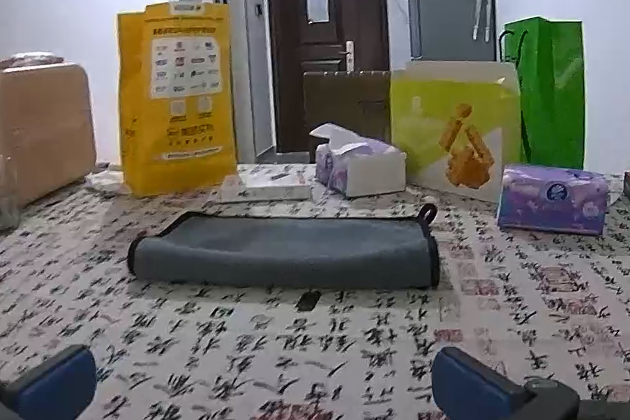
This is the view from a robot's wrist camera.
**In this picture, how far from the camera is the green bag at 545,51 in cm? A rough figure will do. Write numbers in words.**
Sixty-five centimetres.

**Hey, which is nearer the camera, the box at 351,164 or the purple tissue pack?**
The purple tissue pack.

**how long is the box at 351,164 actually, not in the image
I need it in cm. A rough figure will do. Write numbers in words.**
Fifteen centimetres.

